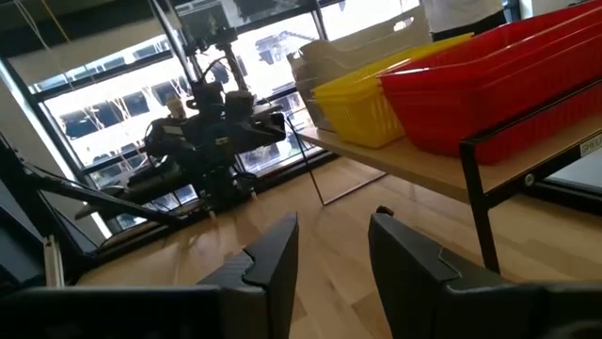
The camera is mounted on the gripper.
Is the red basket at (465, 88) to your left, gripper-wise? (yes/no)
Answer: no
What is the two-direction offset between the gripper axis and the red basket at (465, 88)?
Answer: right by 8.5 cm, up by 3.7 cm
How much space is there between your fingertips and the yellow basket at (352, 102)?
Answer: approx. 20.3 cm
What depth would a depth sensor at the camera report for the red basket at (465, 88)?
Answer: approx. 18.2 cm
